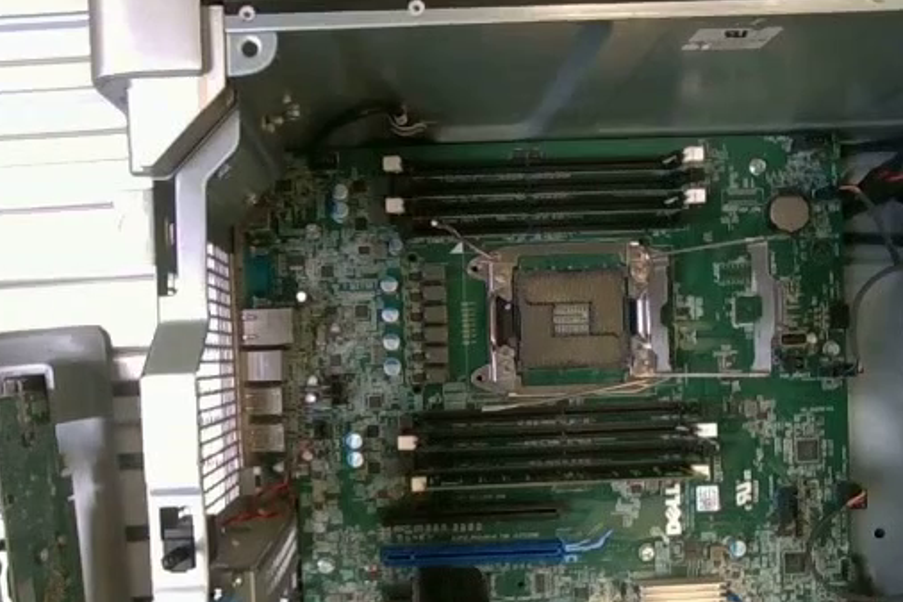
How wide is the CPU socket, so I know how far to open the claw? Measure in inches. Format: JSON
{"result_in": 3.3}

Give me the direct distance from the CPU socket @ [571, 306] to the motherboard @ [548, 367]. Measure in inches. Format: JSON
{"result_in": 1.3}

